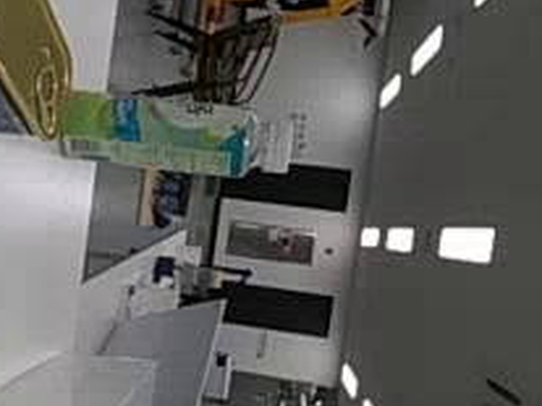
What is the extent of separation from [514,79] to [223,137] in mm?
5109

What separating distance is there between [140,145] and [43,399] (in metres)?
0.199

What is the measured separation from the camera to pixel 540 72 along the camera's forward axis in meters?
4.538

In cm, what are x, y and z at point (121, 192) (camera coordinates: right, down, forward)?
(-114.7, -8.1, 423.8)

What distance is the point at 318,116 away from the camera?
11284 millimetres

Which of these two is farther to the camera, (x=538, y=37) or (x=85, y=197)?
(x=538, y=37)

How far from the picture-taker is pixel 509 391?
400.5 cm

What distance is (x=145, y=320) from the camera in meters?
1.145

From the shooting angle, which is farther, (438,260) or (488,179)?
(438,260)

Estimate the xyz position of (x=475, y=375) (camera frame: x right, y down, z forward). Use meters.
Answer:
(1.582, 1.372, 4.653)

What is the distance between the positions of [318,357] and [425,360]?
210.39 inches

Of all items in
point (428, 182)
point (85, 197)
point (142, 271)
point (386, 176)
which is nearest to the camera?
point (85, 197)

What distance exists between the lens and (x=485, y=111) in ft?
18.228

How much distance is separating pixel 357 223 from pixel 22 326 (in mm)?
10846

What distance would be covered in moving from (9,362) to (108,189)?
12.166 ft

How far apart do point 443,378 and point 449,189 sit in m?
1.964

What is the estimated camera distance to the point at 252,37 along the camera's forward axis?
412.7 cm

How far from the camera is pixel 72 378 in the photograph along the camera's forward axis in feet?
1.354

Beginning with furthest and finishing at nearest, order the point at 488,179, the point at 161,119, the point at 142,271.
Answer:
the point at 488,179
the point at 142,271
the point at 161,119

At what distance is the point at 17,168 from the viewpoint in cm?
36.5

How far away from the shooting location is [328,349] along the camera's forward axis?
36.369ft

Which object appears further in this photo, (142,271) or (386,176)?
(386,176)

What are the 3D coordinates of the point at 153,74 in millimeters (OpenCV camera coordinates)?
(-968, -1040, 4590)
